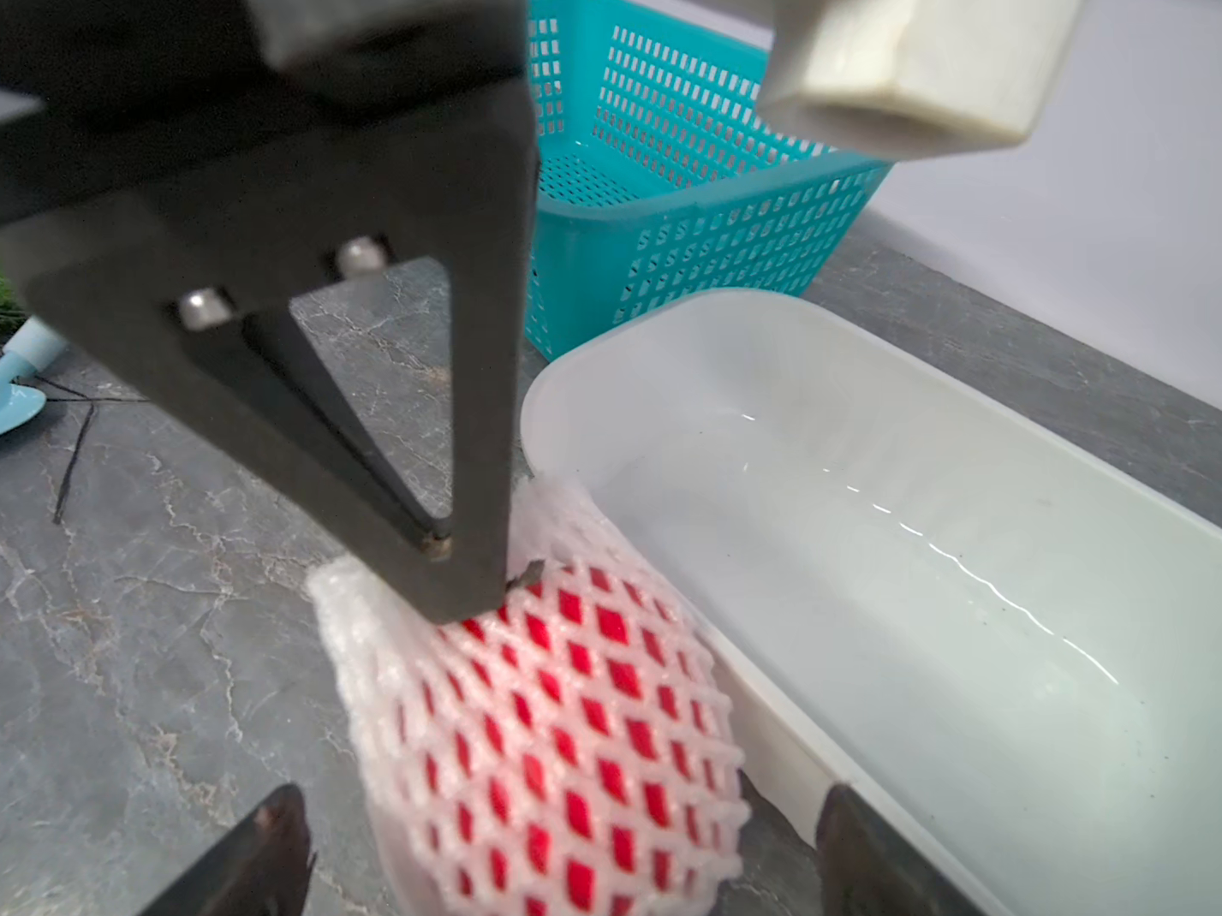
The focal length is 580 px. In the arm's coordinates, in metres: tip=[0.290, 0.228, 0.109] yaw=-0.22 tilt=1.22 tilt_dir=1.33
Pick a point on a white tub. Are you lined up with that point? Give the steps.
White tub: pixel (978, 616)
Spot straight below the gripper: (559, 823)
Gap right in the image ≈ 0.168 m
Gap up in the image ≈ 0.096 m
Image right, in the arm's axes = (cos(yaw), sin(yaw)) = (cos(-0.22), sin(-0.22)) = (0.976, -0.218)
Image up, in the arm's axes = (-sin(yaw), cos(yaw)) = (0.218, 0.976)
Move = gap right · image right + gap up · image up = 0.168 · (0.976, -0.218) + 0.096 · (0.218, 0.976) = (0.185, 0.057) m
Target = tip + move = (0.290, 0.228) + (0.185, 0.057) = (0.475, 0.285) m
Distance to move = √(0.185² + 0.057²) = 0.194 m
Lined up (within 0.02 m)? 0.194 ≥ 0.02, so no
